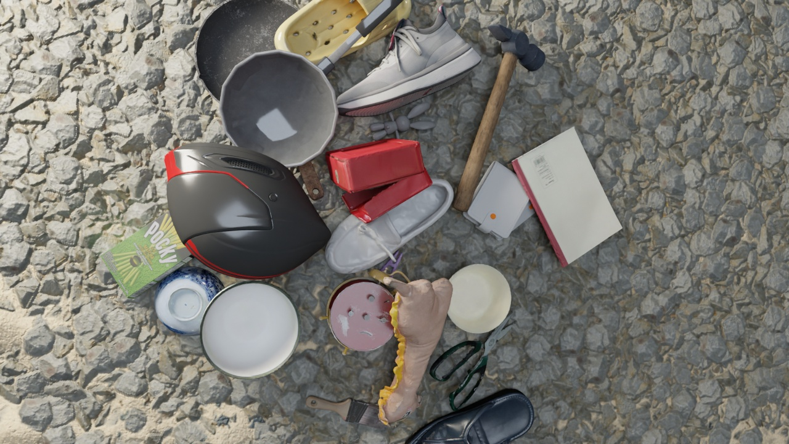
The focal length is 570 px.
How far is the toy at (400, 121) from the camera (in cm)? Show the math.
Opposite edges: (372, 138), (434, 122)
Physical span across the view ~ 10.9 cm
Span in pixels = sqrt((434 - 372)**2 + (138 - 122)**2) = 64 px
Depth = focal length * physical span / span in pixels = 570 * 10.9 / 64 = 97.1 cm
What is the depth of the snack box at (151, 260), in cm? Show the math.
Opposite edges: (114, 279), (178, 235)
Physical span across the view ~ 12.3 cm
Span in pixels = sqrt((178 - 114)**2 + (279 - 235)**2) = 78 px
Depth = focal length * physical span / span in pixels = 570 * 12.3 / 78 = 89.9 cm
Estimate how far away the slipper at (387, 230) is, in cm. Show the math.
Opposite edges: (325, 258), (453, 194)
Physical span across the view ~ 24.0 cm
Span in pixels = sqrt((453 - 325)**2 + (258 - 194)**2) = 143 px
Depth = focal length * physical span / span in pixels = 570 * 24.0 / 143 = 95.7 cm
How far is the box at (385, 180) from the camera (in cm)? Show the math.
Opposite edges: (332, 180), (421, 149)
Physical span across the view ~ 14.8 cm
Span in pixels = sqrt((421 - 332)**2 + (180 - 149)**2) = 94 px
Depth = focal length * physical span / span in pixels = 570 * 14.8 / 94 = 89.7 cm
